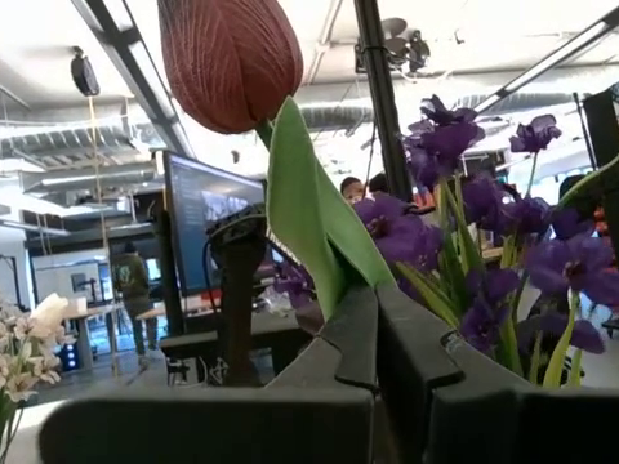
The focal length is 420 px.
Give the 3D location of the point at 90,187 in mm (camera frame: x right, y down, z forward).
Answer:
(-2731, -557, 5409)

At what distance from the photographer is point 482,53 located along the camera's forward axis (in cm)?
406.4

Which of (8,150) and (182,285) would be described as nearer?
(182,285)

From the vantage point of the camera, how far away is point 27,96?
399.2 cm

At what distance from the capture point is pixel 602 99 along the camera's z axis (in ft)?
6.493

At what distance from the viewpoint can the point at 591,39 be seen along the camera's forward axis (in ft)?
11.923

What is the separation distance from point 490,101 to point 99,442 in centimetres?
497.2

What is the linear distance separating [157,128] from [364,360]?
3.523 meters

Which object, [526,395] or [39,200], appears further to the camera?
[39,200]

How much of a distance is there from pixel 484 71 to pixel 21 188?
556.6cm

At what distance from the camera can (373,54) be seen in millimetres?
788

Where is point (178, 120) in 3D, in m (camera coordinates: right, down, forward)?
(-0.993, -0.850, 3.260)

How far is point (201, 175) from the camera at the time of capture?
1.434m

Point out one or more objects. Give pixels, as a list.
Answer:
- dark red tulip [231, 58]

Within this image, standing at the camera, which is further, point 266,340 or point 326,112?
point 326,112

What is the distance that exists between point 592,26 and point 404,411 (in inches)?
184.16

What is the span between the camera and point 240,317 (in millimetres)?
640

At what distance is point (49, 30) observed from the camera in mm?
3252
